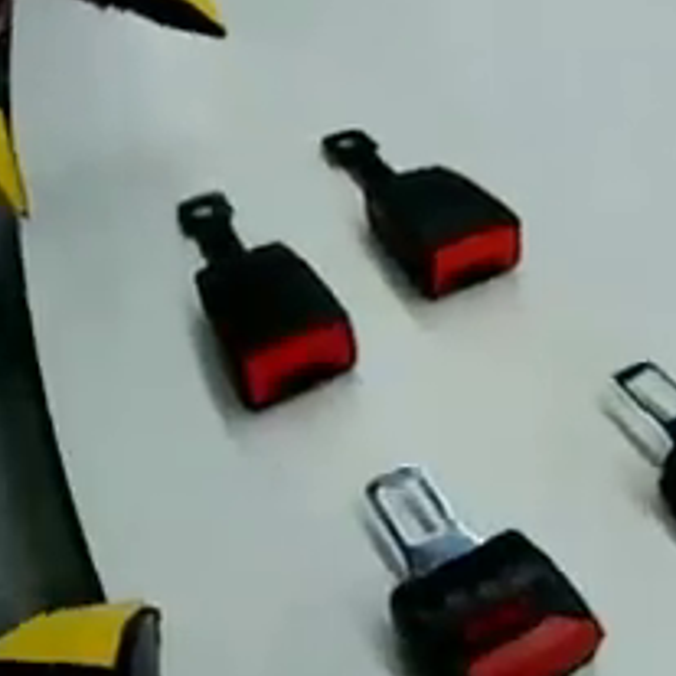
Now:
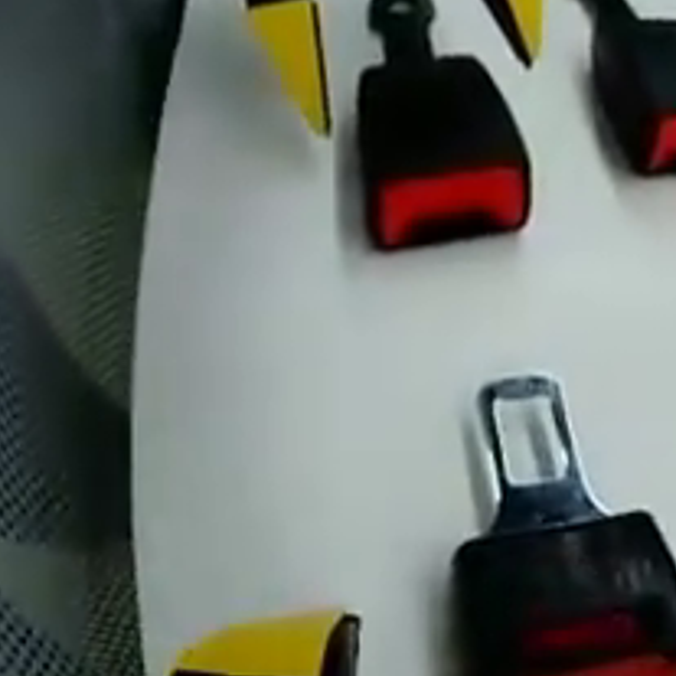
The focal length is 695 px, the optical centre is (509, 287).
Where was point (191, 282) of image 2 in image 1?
[114, 472]
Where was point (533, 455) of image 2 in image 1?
[418, 521]
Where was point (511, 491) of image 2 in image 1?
[410, 550]
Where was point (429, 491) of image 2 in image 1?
[350, 567]
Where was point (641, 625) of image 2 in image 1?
[534, 602]
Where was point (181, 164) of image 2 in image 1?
[70, 382]
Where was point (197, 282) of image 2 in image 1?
[119, 471]
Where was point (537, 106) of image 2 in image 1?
[338, 268]
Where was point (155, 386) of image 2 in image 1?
[116, 559]
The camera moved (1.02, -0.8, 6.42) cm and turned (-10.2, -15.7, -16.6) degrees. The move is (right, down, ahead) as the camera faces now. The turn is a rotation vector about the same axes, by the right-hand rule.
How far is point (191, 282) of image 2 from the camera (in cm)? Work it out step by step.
Match in image 1: (114, 472)
Lens distortion: too large to triangulate
Depth: about 20.7 cm
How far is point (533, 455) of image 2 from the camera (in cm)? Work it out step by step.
Match in image 1: (418, 521)
Lens distortion: too large to triangulate
Depth: about 18.3 cm
